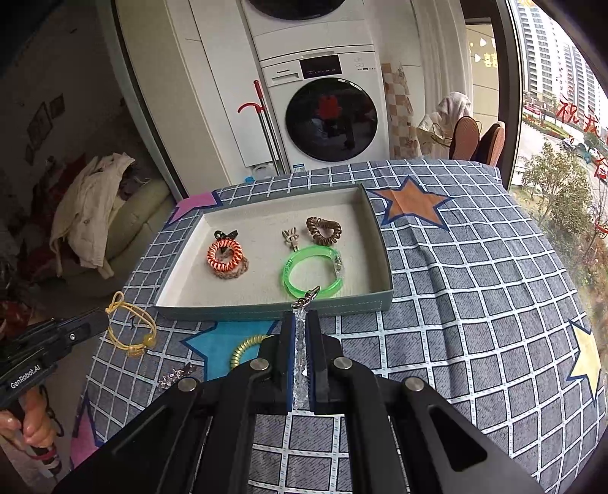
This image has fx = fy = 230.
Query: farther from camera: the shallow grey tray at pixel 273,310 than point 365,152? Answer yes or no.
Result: no
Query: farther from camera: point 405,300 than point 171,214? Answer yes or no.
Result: no
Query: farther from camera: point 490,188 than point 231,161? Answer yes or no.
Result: no
